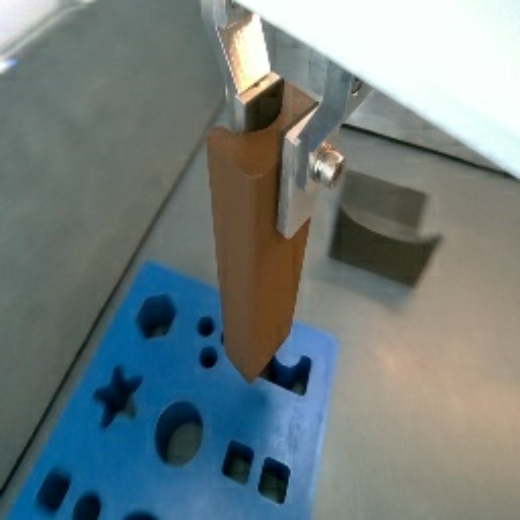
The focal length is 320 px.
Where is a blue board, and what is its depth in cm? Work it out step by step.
Location: (159, 425)
Opposite edges: (78, 389), (314, 485)
Size in the image = sqrt((314 - 78)^2 + (485 - 389)^2) = 255 px
Physical size ≈ 22.5 cm
Distance from the camera = focal length * physical size / size in the image = 320 * 22.5 / 255 = 28.2 cm
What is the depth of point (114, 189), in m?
0.41
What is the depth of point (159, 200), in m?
0.48
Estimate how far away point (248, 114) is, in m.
0.13
